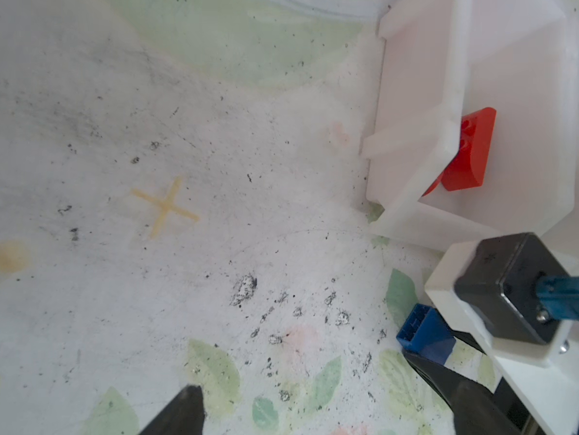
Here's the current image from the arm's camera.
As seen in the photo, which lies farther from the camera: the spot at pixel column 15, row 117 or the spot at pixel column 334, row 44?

The spot at pixel column 334, row 44

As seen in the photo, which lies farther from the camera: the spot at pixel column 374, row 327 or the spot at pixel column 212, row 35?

The spot at pixel column 374, row 327

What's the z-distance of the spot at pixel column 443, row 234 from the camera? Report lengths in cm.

Approximately 20.4 cm

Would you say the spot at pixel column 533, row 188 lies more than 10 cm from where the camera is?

Yes

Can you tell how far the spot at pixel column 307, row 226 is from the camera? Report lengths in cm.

Approximately 20.4 cm

